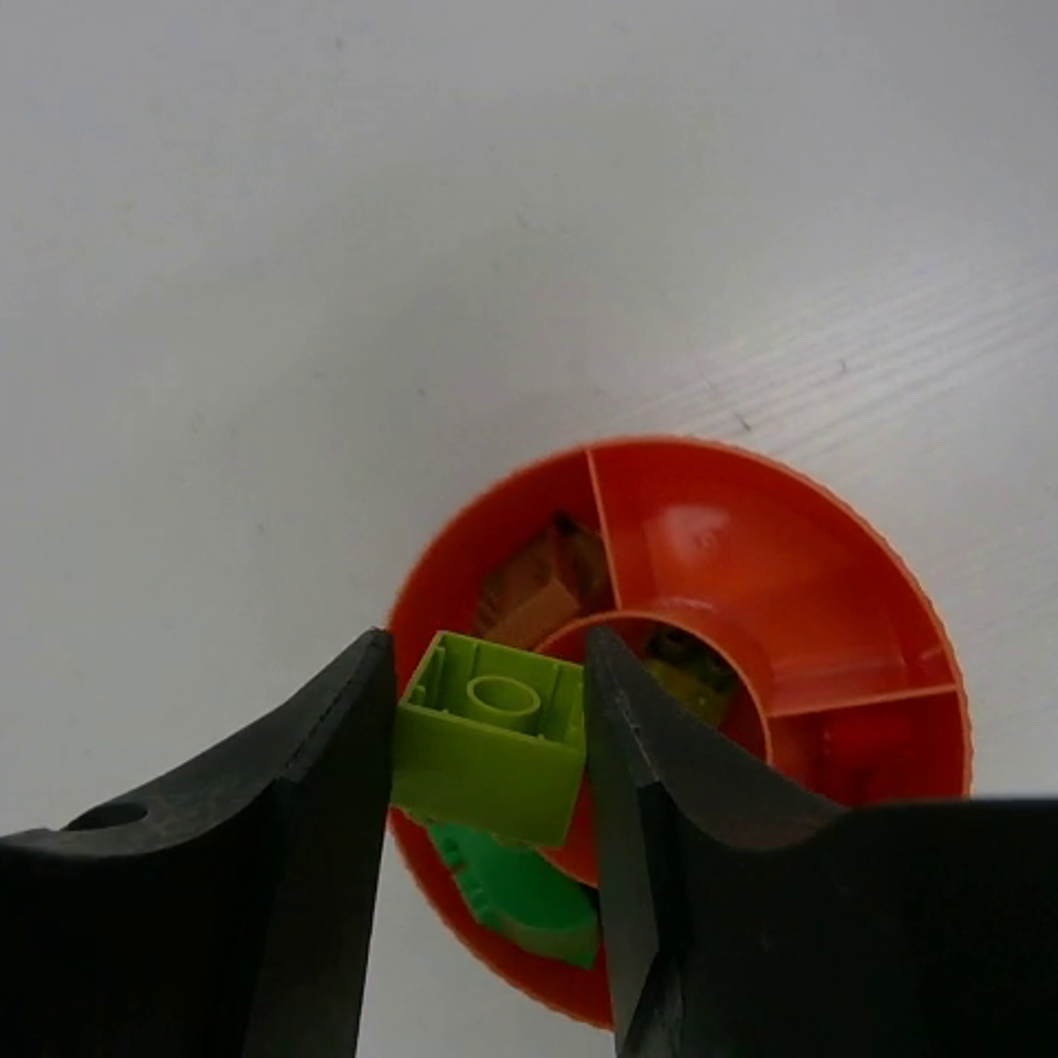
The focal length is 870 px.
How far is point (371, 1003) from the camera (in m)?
0.329
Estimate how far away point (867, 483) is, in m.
0.291
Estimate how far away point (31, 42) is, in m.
0.403
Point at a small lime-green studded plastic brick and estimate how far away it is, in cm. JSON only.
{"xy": [490, 739], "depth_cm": 14.0}
